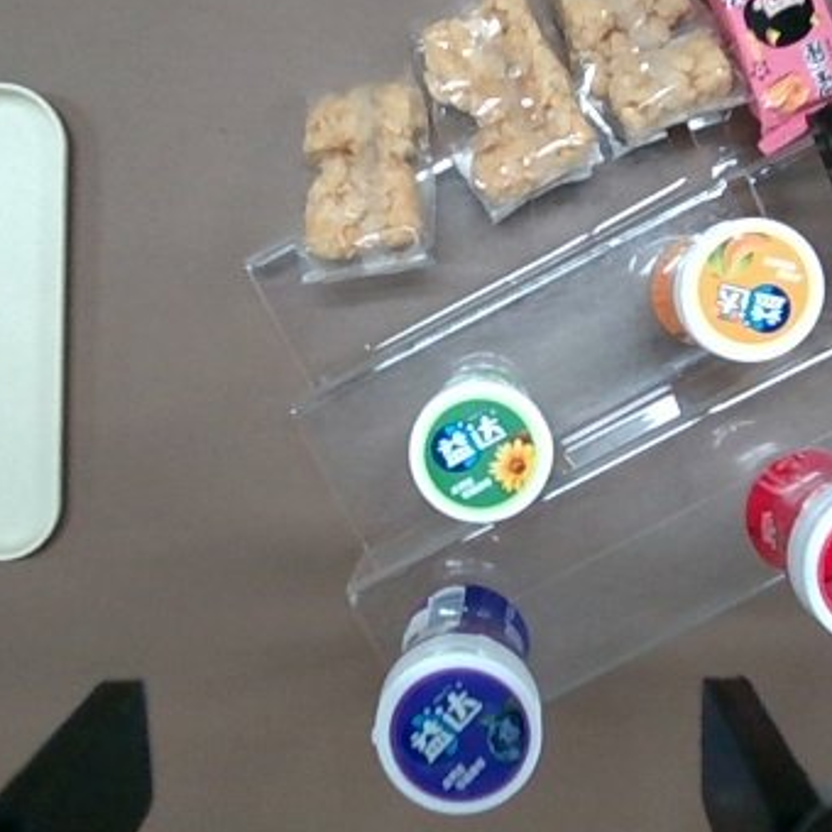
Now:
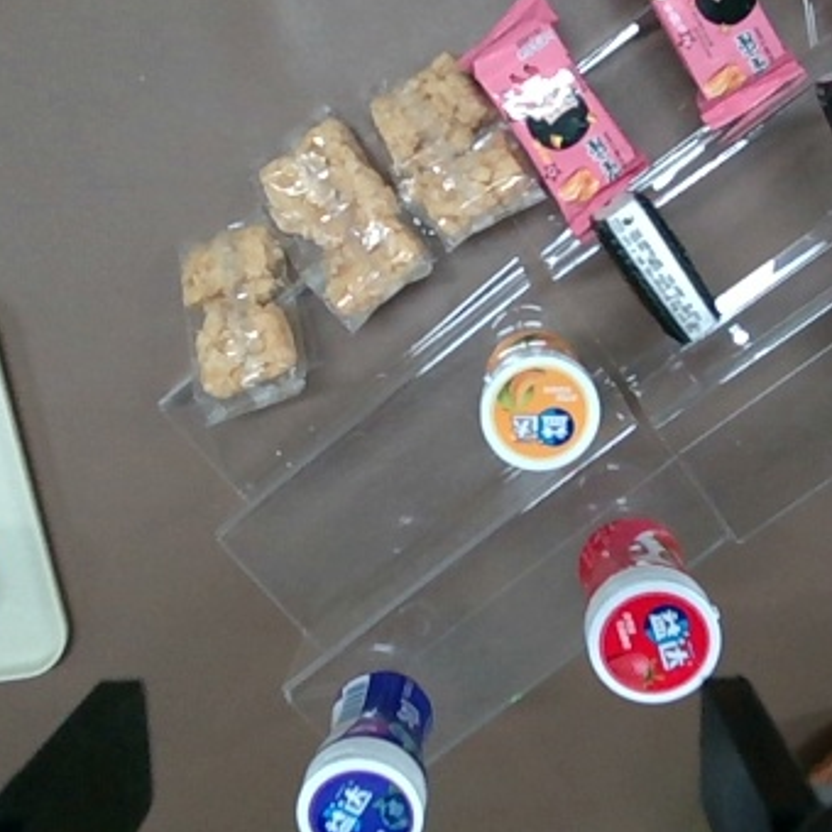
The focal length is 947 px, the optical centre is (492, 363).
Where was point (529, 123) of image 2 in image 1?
[746, 11]
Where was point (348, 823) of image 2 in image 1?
[442, 740]
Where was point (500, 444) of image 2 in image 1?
[699, 318]
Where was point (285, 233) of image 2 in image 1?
[435, 100]
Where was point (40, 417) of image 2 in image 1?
[95, 256]
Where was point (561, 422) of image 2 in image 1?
[776, 304]
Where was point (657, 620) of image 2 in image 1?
out of view
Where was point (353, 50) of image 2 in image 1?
out of view
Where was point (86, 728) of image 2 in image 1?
on the gripper
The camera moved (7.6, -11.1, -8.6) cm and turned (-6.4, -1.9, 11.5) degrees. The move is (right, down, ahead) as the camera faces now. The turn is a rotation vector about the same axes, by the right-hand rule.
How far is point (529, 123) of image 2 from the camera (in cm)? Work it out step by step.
Match in image 1: (746, 11)
Lens distortion: small
Corrected for the turn = (746, 11) rotated by (6.4, 1.9, -11.5) degrees = (703, -169)
Disparity in y = -169 − 123 = -292 px
Pixels from centre = -169 − 363 = -532 px
Depth = (focal length × move down − pixels from centre × move ahead) ÷ disparity = (947 × (-11.1) − (-532) × (-8.6)) ÷ (-292) = (-10511.7 − 4575.2) ÷ (-292) = -15086.9 ÷ (-292) = 51.7 cm
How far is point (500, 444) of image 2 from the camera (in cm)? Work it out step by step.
Match in image 1: (699, 318)
Lens distortion: small
Corrected for the turn = (699, 318) rotated by (6.4, 1.9, -11.5) degrees = (711, 166)
Disparity in y = 166 − 444 = -278 px
Pixels from centre = 166 − 363 = -197 px
Depth = (focal length × move down − pixels from centre × move ahead) ÷ disparity = (947 × (-11.1) − (-197) × (-8.6)) ÷ (-278) = (-10511.7 − 1694.2) ÷ (-278) = -12205.9 ÷ (-278) = 43.9 cm
